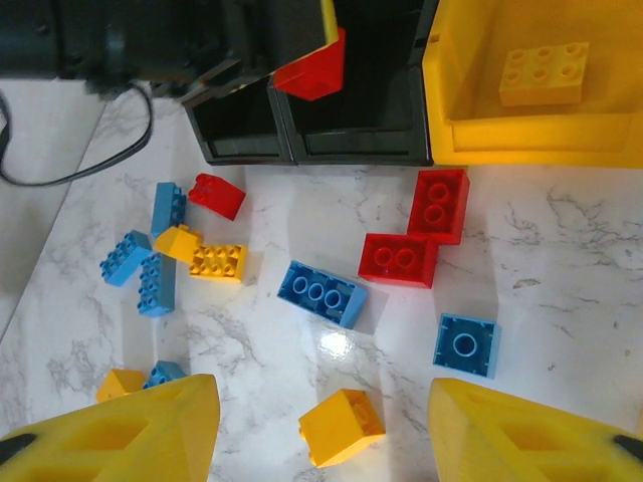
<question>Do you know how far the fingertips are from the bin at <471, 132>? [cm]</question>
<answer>20.9 centimeters</answer>
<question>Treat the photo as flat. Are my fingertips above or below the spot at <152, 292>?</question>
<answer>below</answer>
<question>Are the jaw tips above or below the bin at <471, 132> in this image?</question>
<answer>below</answer>
